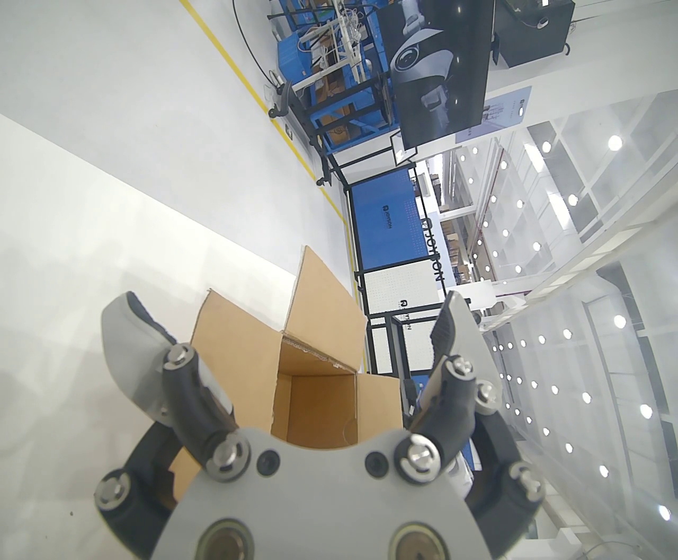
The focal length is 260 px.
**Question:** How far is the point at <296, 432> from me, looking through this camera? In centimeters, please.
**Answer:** Close to 38.6 cm.

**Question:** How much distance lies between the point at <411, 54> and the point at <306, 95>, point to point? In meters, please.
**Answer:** About 1.286 m, straight-line.

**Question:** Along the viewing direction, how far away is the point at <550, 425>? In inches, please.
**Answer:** It's 179.2 in away.

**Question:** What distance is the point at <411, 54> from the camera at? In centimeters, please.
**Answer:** About 186.8 cm.

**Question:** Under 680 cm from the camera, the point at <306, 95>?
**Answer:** yes

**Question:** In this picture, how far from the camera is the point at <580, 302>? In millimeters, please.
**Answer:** Approximately 3810 mm.

